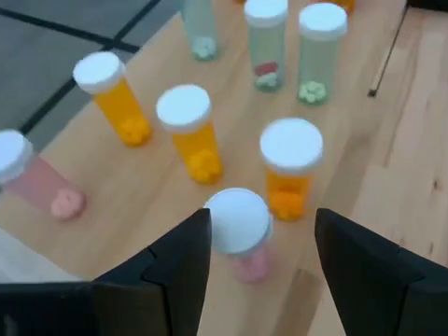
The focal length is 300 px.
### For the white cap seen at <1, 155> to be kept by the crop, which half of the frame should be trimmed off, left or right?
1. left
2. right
2

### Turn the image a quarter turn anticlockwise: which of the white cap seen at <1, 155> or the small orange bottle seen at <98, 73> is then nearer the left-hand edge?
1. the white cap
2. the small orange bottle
2

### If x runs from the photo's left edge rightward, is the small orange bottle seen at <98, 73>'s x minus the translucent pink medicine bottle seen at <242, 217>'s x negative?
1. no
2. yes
2

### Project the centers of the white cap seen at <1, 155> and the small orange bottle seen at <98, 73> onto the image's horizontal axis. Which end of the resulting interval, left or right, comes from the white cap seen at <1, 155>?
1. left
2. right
1

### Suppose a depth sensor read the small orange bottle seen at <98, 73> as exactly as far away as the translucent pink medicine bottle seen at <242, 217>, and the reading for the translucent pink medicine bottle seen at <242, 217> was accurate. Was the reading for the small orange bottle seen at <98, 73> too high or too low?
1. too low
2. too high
1

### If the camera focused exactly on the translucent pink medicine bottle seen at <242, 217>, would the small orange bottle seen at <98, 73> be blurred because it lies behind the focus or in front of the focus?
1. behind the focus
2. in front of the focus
1

